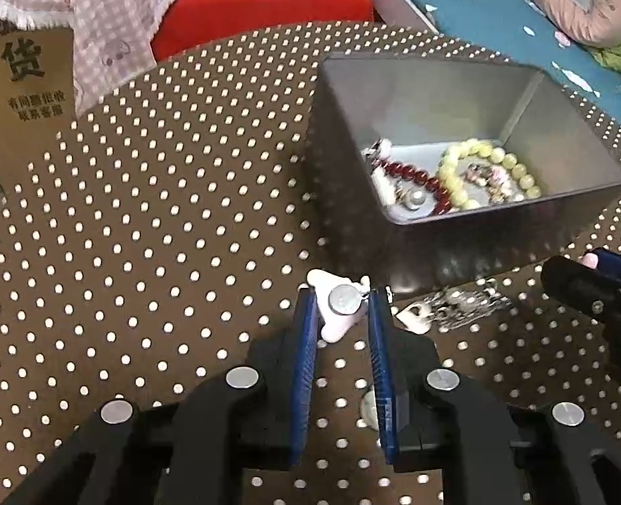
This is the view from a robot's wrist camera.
the white charm located at (x=337, y=308) depth value - 4.9 inches
the white charm located at (x=337, y=308)–pixel (x=32, y=66) distance - 35.7 inches
pixel (x=333, y=68) distance from lens - 6.8 inches
less depth (pixel (x=532, y=178) vs pixel (x=121, y=16)) - pixel (x=532, y=178)
deeper of pixel (x=580, y=169) and pixel (x=32, y=66) - pixel (x=32, y=66)
pixel (x=452, y=202) z distance from camera - 8.7 inches
pixel (x=224, y=201) observed depth - 8.2 inches
